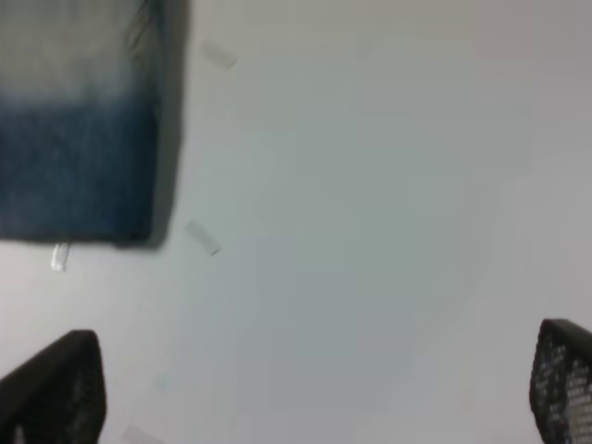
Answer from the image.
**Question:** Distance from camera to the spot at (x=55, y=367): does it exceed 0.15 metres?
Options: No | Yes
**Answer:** No

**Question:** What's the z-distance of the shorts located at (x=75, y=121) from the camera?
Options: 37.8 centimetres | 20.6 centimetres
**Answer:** 37.8 centimetres

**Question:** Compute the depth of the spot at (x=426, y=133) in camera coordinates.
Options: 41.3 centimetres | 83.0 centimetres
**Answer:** 41.3 centimetres

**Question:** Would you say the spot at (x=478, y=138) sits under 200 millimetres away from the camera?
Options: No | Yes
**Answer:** No

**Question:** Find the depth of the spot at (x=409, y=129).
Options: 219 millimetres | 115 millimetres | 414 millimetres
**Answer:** 414 millimetres

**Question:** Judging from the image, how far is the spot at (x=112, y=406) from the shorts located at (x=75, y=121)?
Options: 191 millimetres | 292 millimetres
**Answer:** 191 millimetres

